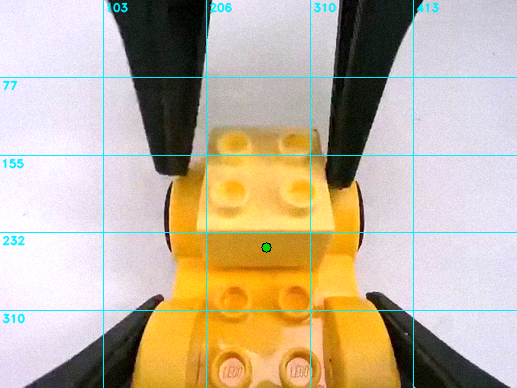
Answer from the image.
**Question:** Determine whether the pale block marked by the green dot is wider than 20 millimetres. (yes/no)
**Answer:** yes

